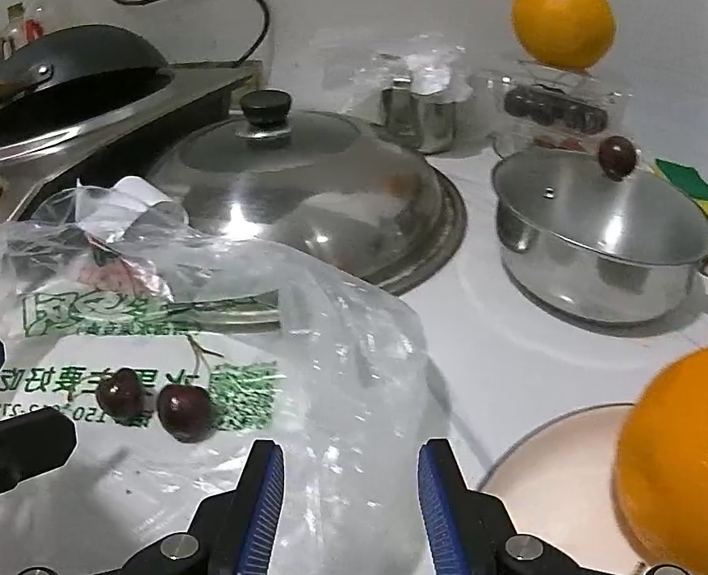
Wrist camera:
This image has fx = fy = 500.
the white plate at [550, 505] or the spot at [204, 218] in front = the white plate at [550, 505]
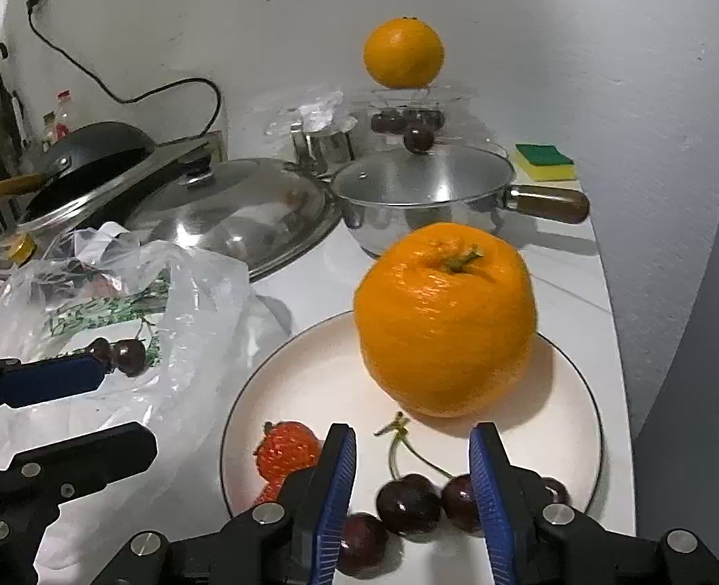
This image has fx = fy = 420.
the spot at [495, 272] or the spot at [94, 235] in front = the spot at [495, 272]
